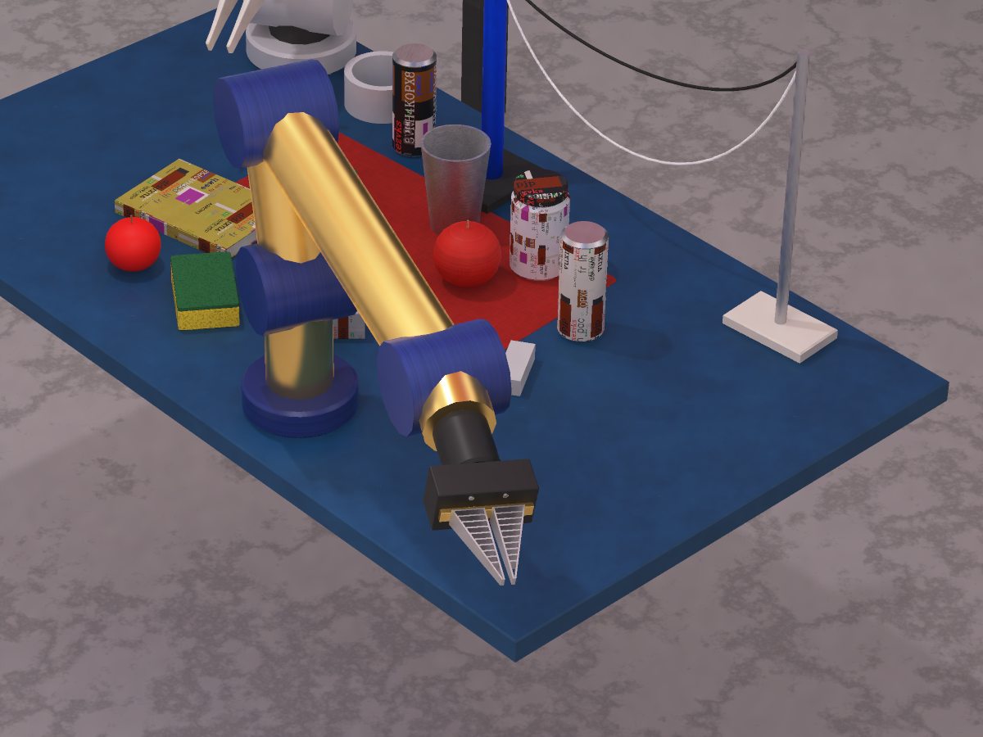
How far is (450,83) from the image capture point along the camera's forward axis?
5.526 meters

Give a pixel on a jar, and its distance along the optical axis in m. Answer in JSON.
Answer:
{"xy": [537, 223], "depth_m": 3.719}

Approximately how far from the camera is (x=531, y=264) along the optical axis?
147.76 inches

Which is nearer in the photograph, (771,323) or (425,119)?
(771,323)

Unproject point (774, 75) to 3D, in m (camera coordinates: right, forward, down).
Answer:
(0.482, 5.569, -0.498)

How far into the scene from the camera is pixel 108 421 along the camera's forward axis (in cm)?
473.9

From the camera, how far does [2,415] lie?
4.745m

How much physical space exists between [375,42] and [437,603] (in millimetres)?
2435

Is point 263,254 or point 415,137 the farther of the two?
point 415,137

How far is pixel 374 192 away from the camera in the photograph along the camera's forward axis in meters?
3.919

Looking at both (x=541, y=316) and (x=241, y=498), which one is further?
(x=241, y=498)

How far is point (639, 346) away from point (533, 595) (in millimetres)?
455

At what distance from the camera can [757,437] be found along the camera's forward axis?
3.538 meters

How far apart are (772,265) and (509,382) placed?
192.8 cm

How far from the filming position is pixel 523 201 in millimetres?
3712

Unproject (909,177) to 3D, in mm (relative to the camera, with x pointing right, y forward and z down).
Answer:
(679, 5316, -311)

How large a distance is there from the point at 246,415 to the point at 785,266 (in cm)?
62.2

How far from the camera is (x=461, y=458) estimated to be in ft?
10.297

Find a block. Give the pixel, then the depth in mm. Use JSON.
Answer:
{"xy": [519, 363], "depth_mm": 3604}
